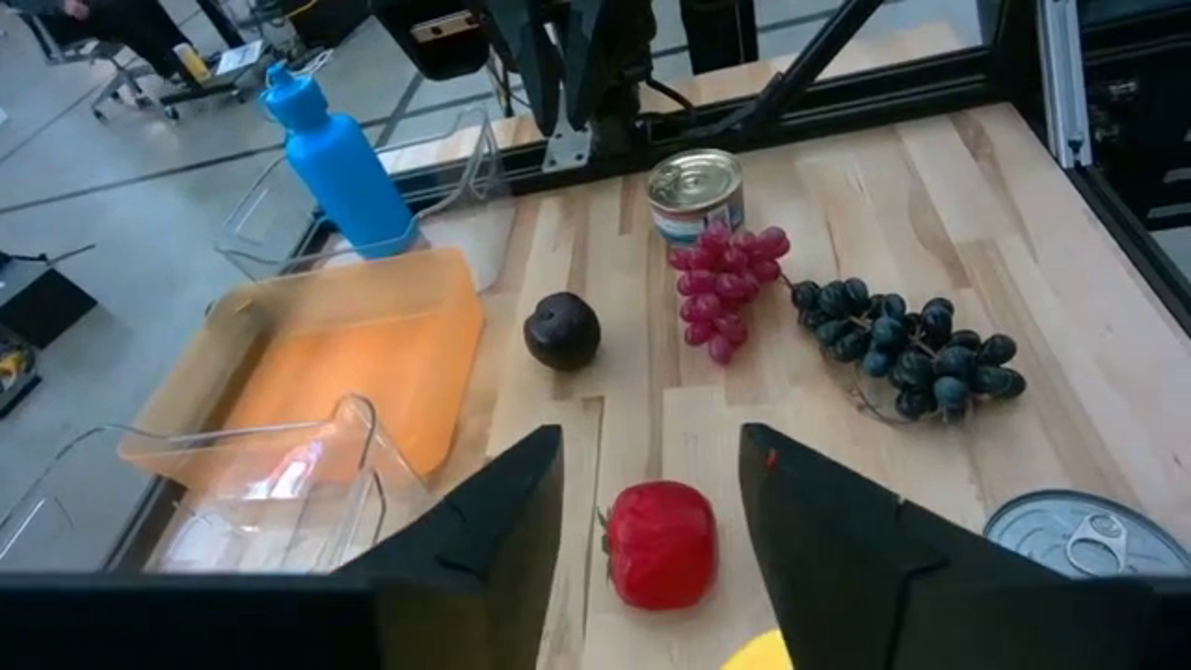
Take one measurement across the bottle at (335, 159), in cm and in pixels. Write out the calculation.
Physical span ≈ 7.0 cm
Opposite edges: (305, 182), (365, 138)
Span in pixels = √((365 − 305)² + (182 − 138)²) = 74 px
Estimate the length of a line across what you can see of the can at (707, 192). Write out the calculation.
Physical span ≈ 7.6 cm
Opposite edges: (652, 204), (741, 186)
Span in pixels = √((741 − 652)² + (204 − 186)²) = 91 px
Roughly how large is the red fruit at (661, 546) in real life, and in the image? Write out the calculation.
Physical span ≈ 6.4 cm
Opposite edges: (655, 483), (667, 609)
Span in pixels = √((667 − 655)² + (609 − 483)²) = 127 px
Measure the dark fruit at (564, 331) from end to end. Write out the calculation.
Physical span ≈ 5.4 cm
Opposite edges: (542, 361), (586, 303)
Span in pixels = √((586 − 542)² + (361 − 303)²) = 73 px
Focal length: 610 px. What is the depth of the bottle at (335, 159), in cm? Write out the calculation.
Distance from the camera = focal length × physical span ÷ span in pixels = 610 × 7.0 ÷ 74 = 57.7 cm
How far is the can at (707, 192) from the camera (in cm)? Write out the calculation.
Distance from the camera = focal length × physical span ÷ span in pixels = 610 × 7.6 ÷ 91 = 50.9 cm
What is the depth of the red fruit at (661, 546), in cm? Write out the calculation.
Distance from the camera = focal length × physical span ÷ span in pixels = 610 × 6.4 ÷ 127 = 30.7 cm
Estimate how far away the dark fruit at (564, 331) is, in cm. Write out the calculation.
Distance from the camera = focal length × physical span ÷ span in pixels = 610 × 5.4 ÷ 73 = 45.1 cm
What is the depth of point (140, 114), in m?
4.290
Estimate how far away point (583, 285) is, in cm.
53.7
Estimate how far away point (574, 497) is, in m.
0.400
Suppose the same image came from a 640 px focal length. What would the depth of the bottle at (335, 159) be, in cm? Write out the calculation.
Distance from the camera = focal length × physical span ÷ span in pixels = 640 × 7.0 ÷ 74 = 60.5 cm
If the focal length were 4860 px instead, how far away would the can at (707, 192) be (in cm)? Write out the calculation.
Distance from the camera = focal length × physical span ÷ span in pixels = 4860 × 7.6 ÷ 91 = 405.9 cm
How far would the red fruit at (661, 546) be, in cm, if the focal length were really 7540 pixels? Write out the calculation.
Distance from the camera = focal length × physical span ÷ span in pixels = 7540 × 6.4 ÷ 127 = 380.0 cm
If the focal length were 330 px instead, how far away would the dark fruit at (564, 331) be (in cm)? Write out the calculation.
Distance from the camera = focal length × physical span ÷ span in pixels = 330 × 5.4 ÷ 73 = 24.4 cm
